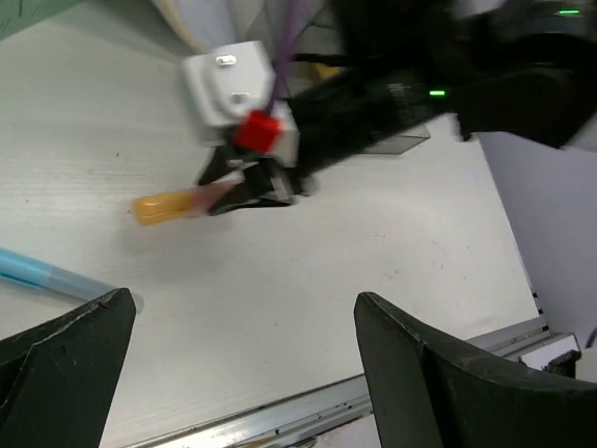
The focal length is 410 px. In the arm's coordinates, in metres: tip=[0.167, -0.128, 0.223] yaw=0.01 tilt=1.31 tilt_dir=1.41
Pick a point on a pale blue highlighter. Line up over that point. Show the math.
Pale blue highlighter: pixel (2, 264)
Where the gripper would land: (103, 357)
Offset right in the picture: about -0.080 m
Offset up in the picture: about 0.056 m
Picture right, in the arm's axes = (cos(yaw), sin(yaw)) = (cos(0.01), sin(0.01)) = (1.000, 0.010)
Picture up, in the arm's axes = (-sin(yaw), cos(yaw)) = (-0.010, 1.000)
Move = offset right * picture right + offset up * picture up = -0.080 * (1.000, 0.010) + 0.056 * (-0.010, 1.000) = (-0.081, 0.055) m
Target = tip + move = (0.167, -0.128) + (-0.081, 0.055) = (0.086, -0.073) m
Length of the move = sqrt((-0.081)^2 + 0.055^2) = 0.098 m
Lined up before the move (within 0.02 m)? 0.098 >= 0.02, so no
